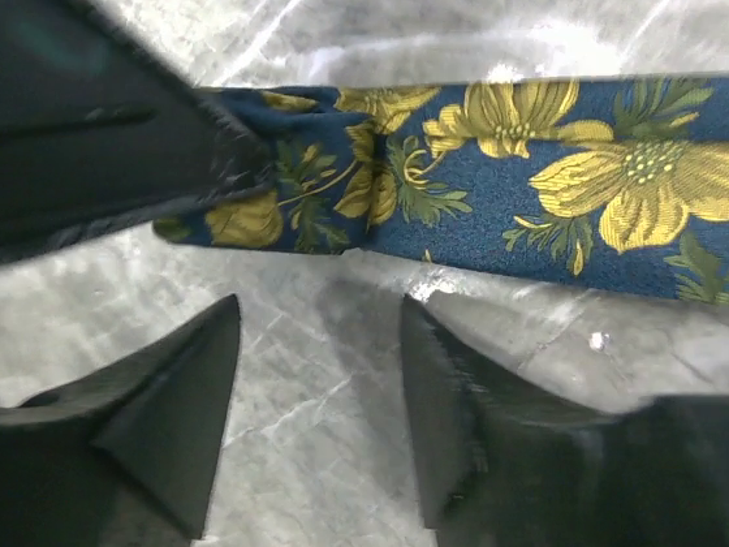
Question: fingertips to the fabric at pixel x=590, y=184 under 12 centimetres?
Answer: yes

